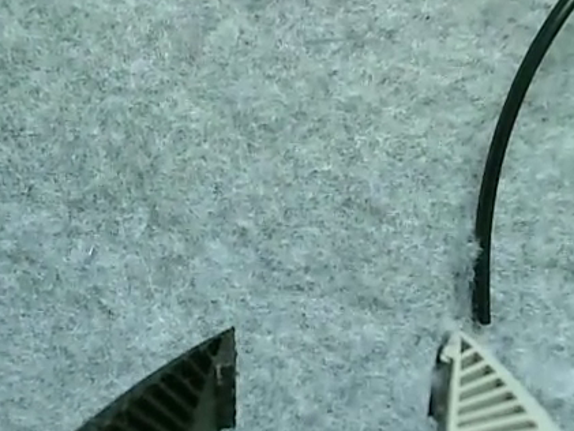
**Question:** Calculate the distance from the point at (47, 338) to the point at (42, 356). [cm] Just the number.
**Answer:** 0.5

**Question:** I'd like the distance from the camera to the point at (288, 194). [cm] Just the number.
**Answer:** 16.9

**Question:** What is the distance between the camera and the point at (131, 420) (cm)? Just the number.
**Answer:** 9.9

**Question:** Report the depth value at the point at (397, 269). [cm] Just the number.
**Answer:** 16.6

